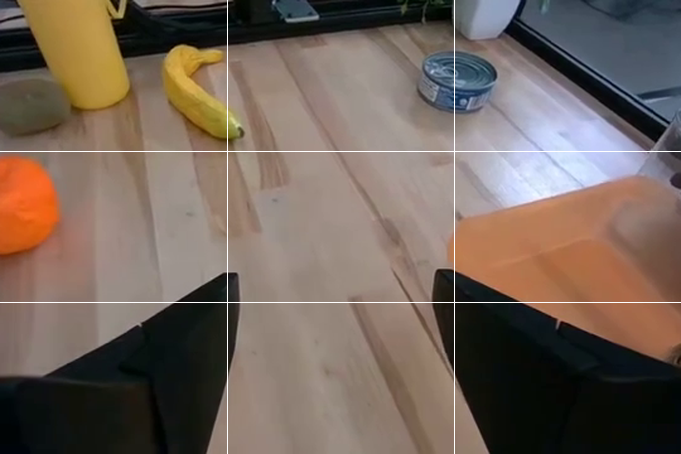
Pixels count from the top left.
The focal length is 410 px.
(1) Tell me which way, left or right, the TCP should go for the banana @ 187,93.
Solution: Left.
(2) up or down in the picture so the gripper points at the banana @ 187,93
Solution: Up.
